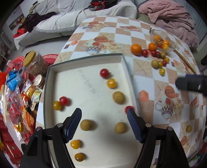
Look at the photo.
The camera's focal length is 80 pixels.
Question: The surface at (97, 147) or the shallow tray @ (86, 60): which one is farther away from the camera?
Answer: the shallow tray @ (86, 60)

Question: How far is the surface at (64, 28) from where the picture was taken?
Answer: roughly 0.717 meters

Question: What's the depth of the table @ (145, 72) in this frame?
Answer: roughly 0.210 meters

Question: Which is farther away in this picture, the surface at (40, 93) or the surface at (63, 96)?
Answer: the surface at (40, 93)

